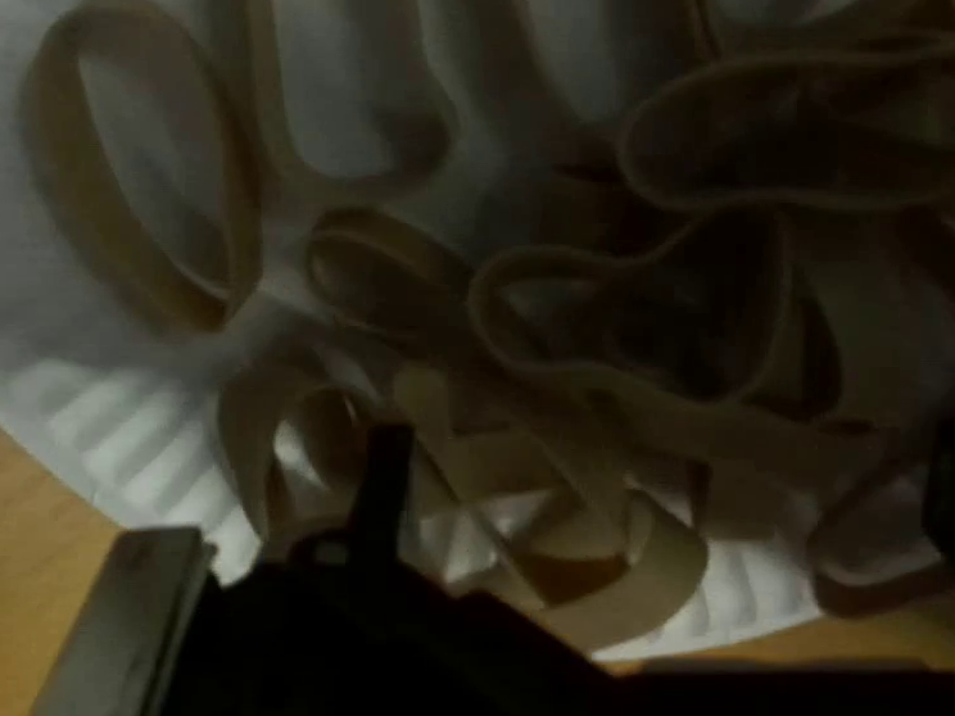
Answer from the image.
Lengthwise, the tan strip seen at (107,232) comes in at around 6 centimeters.
